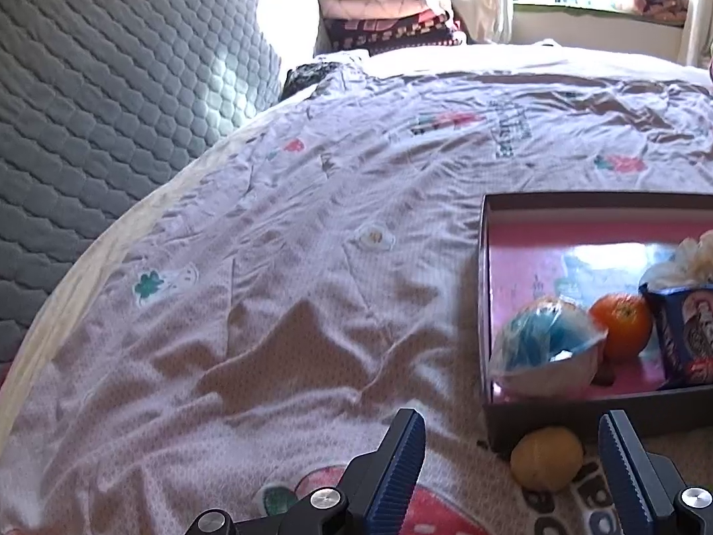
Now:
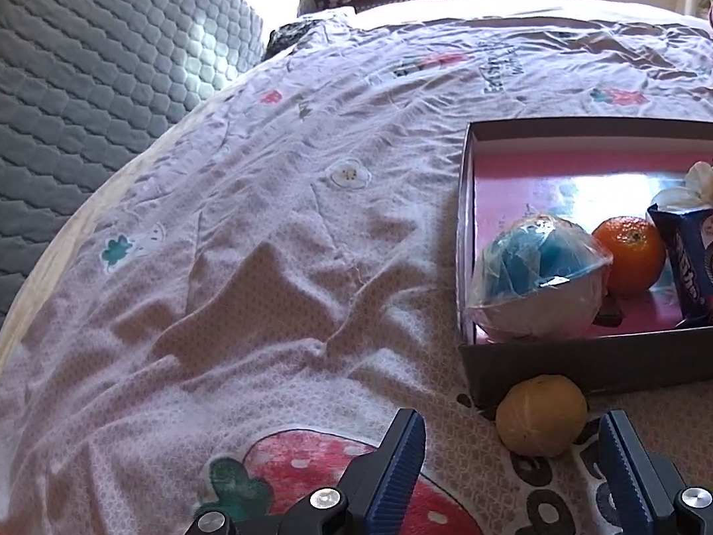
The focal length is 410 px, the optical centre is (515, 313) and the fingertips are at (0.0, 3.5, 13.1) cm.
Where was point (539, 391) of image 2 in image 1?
[546, 439]
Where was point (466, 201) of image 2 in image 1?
[483, 271]
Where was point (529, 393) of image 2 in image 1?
[537, 441]
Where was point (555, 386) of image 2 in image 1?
[559, 436]
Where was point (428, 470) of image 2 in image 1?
[455, 499]
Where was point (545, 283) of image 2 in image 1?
[553, 358]
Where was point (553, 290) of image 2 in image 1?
[559, 362]
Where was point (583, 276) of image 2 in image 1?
[583, 352]
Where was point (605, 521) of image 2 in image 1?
out of view
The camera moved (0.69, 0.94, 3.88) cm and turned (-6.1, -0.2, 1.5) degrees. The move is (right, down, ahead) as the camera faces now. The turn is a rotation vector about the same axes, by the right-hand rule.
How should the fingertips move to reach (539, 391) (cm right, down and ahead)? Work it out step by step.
Same point in image 1: (546, 439)
Lens distortion: too large to triangulate
Depth by eye ≈ 13.8 cm
Right of the camera = (x − centre x) × depth ÷ focal length = (539 − 515) × 13.8 ÷ 410 = 0.8 cm
Down from the camera = (y − centre y) × depth ÷ focal length = (391 − 313) × 13.8 ÷ 410 = 2.6 cm
Offset = (right, down, depth) − fingertips = (0.8, 2.6, 13.8) − (0.0, 3.5, 13.1) = (0.8, -0.9, 0.7) cm
Between the fingers? maybe
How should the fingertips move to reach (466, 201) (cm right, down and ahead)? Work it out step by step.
Same point in image 1: (483, 271)
Lens distortion: too large to triangulate
Depth by eye ≈ 23.1 cm
Right of the camera ≈ -2.9 cm
Down from the camera ≈ -6.5 cm
Offset = (right, down, depth) − fingertips = (-2.9, -6.5, 23.1) − (0.0, 3.5, 13.1) = (-2.9, -10.0, 10.0) cm
Between the fingers? no
